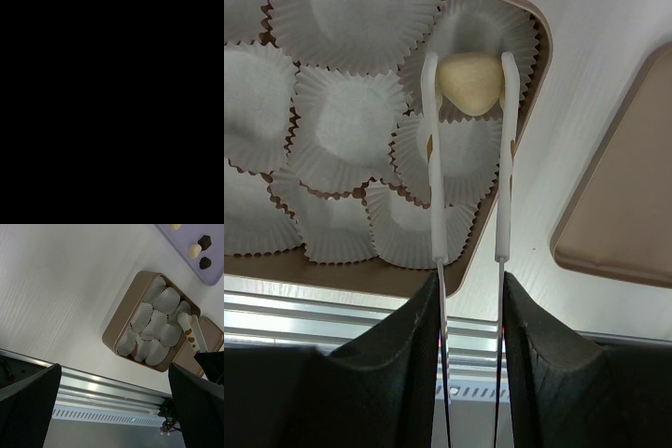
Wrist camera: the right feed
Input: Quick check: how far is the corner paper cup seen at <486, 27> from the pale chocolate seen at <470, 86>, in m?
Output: 0.050 metres
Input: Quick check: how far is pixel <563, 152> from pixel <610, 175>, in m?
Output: 0.045 metres
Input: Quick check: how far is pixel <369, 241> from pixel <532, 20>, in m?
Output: 0.180 metres
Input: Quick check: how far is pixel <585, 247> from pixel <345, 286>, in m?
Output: 0.200 metres
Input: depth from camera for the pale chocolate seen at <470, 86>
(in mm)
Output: 167 millimetres
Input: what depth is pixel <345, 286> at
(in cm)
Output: 24.0 centimetres
